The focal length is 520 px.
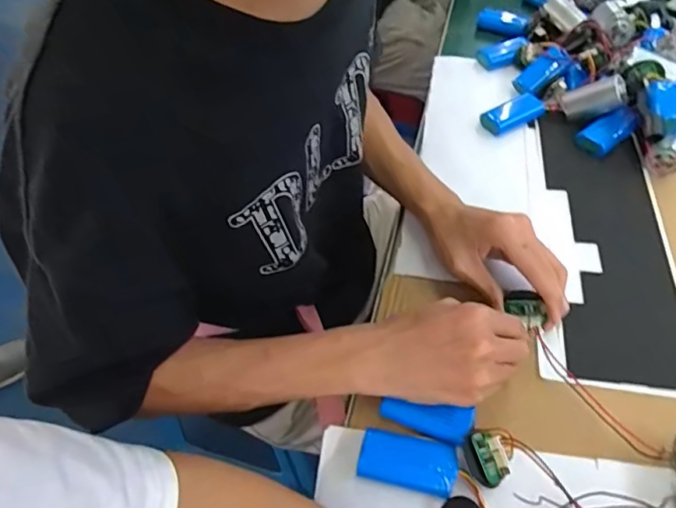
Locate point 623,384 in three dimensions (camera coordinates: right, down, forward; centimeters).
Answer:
(22.7, 10.4, 41.3)

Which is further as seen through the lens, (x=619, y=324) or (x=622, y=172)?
(x=622, y=172)

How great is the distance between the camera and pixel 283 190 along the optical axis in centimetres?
37.7

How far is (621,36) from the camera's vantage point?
615mm

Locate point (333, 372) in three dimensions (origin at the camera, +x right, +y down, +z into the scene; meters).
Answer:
(-0.003, 0.085, 0.372)

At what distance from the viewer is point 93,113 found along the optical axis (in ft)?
0.914

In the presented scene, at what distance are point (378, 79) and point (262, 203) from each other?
85.4cm

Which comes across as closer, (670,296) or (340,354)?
(340,354)

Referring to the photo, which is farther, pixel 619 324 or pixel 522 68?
pixel 522 68

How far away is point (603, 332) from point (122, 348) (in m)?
0.382

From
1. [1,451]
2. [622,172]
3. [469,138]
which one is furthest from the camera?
[469,138]

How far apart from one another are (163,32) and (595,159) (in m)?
0.467

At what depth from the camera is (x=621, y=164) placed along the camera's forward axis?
55.0 cm

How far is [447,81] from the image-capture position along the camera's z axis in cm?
65.9

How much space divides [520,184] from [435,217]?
13.8 cm

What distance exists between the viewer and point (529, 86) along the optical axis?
24.60 inches

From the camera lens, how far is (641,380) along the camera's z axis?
1.356 feet

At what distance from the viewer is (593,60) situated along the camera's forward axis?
603mm

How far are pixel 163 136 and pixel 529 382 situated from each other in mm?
330

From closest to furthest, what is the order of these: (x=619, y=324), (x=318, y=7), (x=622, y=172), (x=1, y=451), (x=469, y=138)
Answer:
(x=1, y=451)
(x=318, y=7)
(x=619, y=324)
(x=622, y=172)
(x=469, y=138)

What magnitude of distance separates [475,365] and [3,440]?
0.273 meters

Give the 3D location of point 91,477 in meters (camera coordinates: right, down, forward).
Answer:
(-0.135, 0.123, 0.285)

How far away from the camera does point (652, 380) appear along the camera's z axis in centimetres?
41.3
